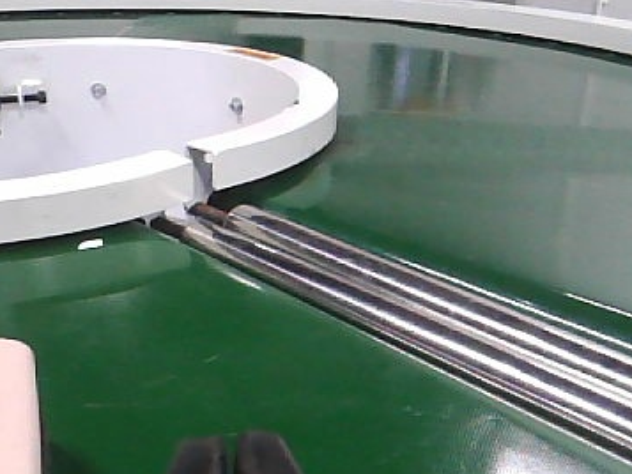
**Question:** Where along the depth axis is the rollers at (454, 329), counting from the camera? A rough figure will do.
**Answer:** 20 inches

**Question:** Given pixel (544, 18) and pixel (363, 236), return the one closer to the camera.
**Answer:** pixel (363, 236)

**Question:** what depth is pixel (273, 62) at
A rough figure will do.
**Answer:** 39 inches

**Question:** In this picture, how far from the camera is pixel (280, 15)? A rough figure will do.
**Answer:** 64 inches

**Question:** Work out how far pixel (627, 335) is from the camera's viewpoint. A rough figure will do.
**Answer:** 20 inches

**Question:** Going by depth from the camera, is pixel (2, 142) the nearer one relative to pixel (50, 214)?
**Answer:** no

